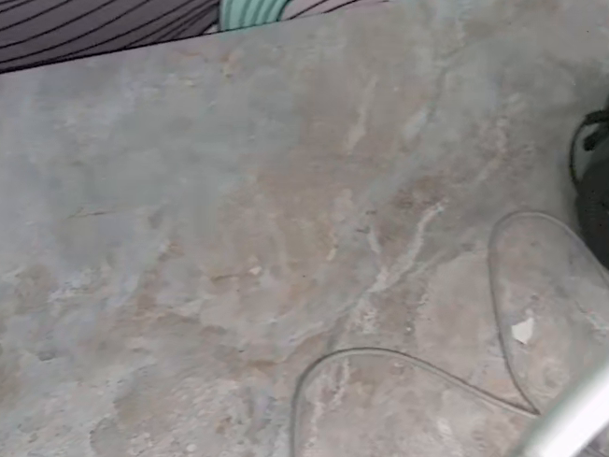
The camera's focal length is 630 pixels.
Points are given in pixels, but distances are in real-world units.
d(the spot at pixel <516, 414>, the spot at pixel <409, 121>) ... 24 cm
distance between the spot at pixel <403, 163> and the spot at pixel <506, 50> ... 15 cm
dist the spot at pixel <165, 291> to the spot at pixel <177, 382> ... 6 cm
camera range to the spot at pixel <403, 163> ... 50 cm
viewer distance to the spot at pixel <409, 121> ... 52 cm
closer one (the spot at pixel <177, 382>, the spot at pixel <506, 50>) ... The spot at pixel <177, 382>
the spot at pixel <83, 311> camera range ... 45 cm
